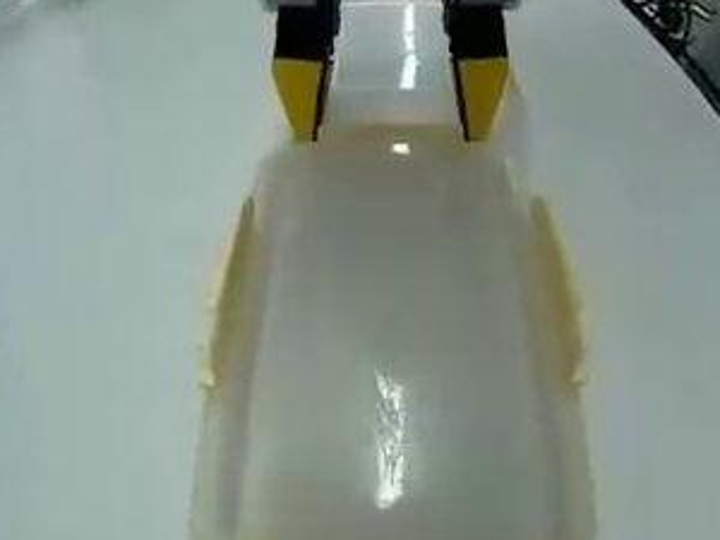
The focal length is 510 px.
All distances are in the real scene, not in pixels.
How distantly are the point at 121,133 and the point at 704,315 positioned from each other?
0.309 m

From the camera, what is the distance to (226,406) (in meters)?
0.146

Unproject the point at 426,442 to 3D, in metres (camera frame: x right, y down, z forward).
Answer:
(0.018, 0.047, 0.132)

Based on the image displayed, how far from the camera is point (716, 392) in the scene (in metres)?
0.140

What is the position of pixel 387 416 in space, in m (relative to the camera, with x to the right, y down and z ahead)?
(0.007, 0.041, 0.139)

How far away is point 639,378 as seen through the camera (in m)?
0.147

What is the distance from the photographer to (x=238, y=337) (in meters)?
0.161

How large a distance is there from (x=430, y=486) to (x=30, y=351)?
0.169m

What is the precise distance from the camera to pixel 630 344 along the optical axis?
0.156 meters

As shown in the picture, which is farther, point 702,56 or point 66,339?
point 702,56

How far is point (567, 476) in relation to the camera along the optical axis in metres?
0.123

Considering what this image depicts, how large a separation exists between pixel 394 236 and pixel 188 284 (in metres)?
0.080

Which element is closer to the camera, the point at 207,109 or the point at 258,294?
the point at 258,294

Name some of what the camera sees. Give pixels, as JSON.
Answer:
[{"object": "clear plastic container", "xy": [392, 370]}]

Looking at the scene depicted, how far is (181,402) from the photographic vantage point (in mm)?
157

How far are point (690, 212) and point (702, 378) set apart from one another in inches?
3.47

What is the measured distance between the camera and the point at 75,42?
1.389ft

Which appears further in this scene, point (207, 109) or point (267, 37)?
point (267, 37)
